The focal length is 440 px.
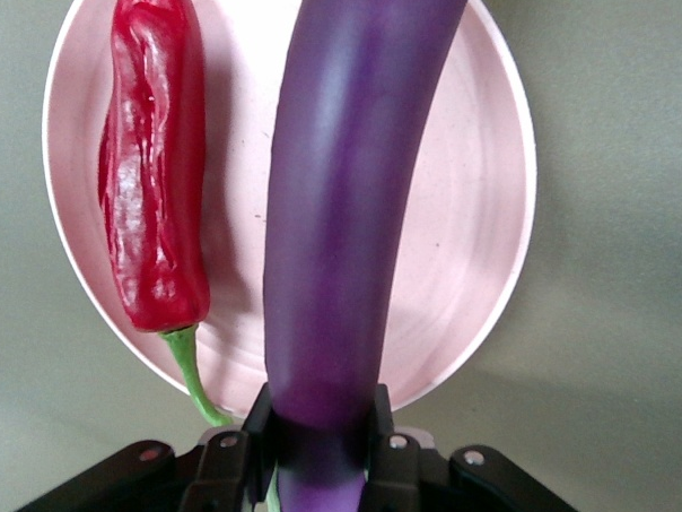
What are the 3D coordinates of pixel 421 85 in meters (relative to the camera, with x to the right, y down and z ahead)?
(0.017, -0.036, 0.092)

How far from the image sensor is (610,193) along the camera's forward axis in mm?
152

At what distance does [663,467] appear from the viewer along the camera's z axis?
17.1 cm

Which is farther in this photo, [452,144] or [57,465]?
[57,465]

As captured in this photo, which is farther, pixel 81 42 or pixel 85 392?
pixel 85 392

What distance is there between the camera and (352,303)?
0.108 m

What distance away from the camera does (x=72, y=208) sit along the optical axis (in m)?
0.196

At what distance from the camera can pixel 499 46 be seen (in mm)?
128

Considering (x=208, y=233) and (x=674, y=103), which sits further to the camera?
(x=208, y=233)

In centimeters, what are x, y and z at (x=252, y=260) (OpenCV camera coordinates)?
(-4.0, 0.2, 19.7)

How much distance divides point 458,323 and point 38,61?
8.86 inches

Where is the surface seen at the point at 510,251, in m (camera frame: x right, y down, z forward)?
(0.058, -0.002, 0.148)

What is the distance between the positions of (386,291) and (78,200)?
0.517 feet

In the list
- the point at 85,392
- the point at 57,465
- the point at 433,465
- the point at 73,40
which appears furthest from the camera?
the point at 57,465

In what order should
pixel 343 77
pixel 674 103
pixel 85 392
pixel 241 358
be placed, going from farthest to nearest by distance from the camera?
pixel 85 392 → pixel 241 358 → pixel 674 103 → pixel 343 77

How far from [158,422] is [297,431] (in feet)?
0.527

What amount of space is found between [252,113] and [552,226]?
12.4cm

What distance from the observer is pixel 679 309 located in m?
0.155

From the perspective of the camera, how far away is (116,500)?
96 mm

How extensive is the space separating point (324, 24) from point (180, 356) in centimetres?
15.5

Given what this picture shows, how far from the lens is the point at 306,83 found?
9.2 centimetres

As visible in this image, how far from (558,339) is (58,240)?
0.250 meters

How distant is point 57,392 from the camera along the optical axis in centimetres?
26.9
